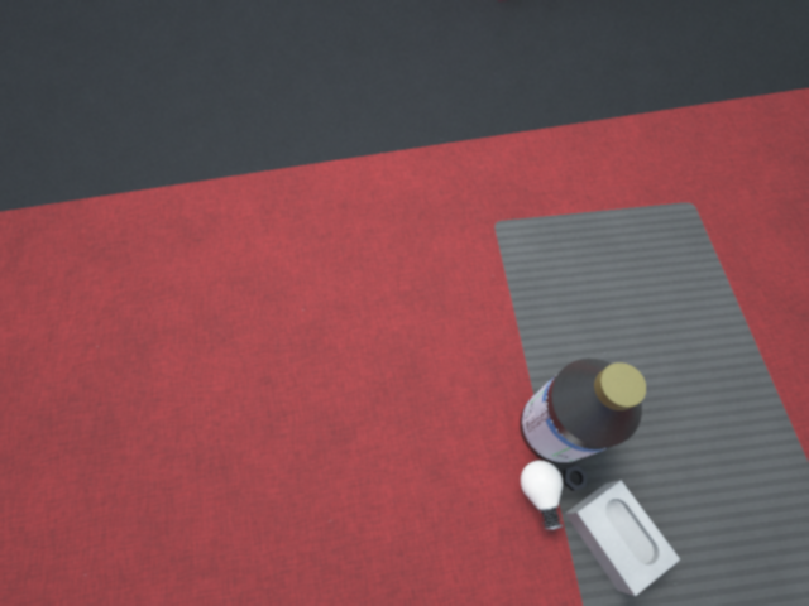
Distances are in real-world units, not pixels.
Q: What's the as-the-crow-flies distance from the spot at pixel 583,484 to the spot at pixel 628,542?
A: about 56 mm
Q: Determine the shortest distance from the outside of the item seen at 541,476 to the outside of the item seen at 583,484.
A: about 7 mm
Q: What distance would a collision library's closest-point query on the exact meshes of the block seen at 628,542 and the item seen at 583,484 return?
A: about 9 mm
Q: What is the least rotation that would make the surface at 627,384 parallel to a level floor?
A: about 0°
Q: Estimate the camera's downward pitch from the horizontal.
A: about 66°
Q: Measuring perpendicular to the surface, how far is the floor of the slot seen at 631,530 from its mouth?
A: about 10 mm
